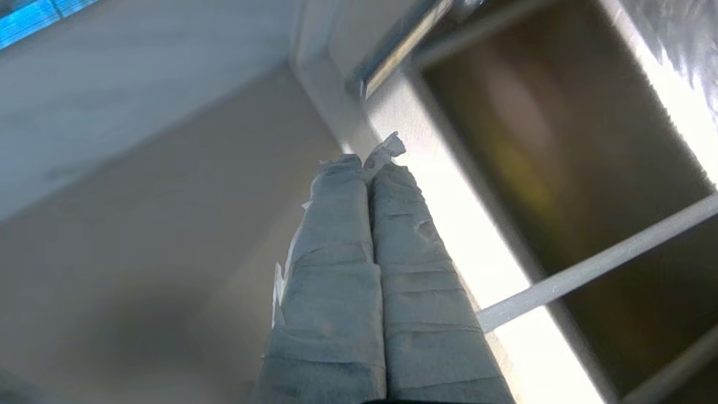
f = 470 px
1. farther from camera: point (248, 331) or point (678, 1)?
Point (248, 331).
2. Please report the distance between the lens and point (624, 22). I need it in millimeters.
About 486 mm.
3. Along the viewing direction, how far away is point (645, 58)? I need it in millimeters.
About 490 mm.
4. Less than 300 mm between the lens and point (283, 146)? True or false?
False.
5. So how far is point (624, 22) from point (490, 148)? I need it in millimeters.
About 179 mm.
